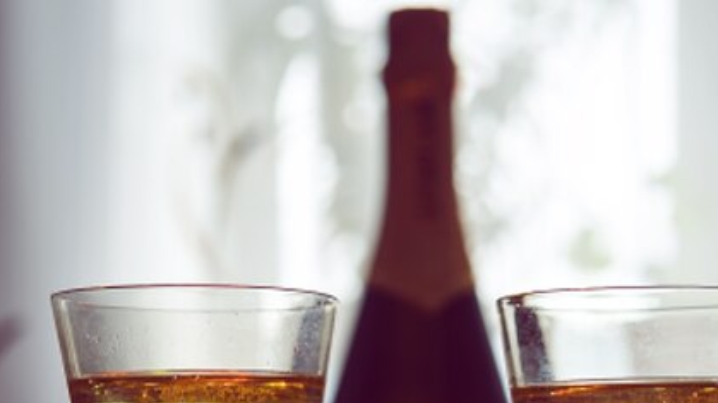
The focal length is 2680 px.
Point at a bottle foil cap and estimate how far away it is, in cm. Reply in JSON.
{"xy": [418, 47], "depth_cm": 114.3}
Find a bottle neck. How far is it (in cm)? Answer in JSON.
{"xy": [420, 198], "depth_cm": 121.4}
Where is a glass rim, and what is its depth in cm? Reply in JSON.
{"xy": [218, 290], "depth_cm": 65.4}
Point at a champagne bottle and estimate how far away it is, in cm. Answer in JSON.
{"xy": [418, 369], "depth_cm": 125.4}
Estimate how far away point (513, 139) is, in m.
1.406
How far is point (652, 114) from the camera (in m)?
1.409
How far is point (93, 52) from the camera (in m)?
1.422
